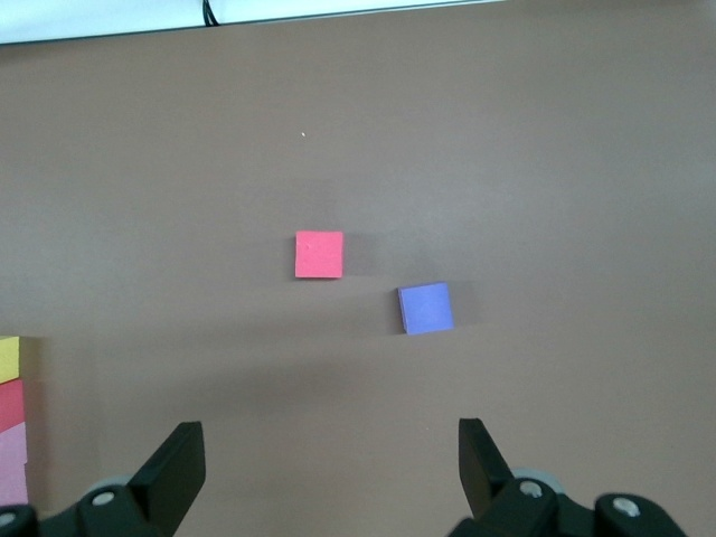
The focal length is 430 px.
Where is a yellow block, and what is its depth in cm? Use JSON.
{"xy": [11, 344], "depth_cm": 60.1}
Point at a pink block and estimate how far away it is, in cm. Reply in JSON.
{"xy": [319, 248], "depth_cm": 55.4}
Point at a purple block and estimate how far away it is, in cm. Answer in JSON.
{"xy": [426, 308], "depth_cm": 55.3}
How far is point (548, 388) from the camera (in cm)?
61.4
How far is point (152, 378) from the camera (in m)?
0.616
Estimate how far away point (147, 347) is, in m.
0.615
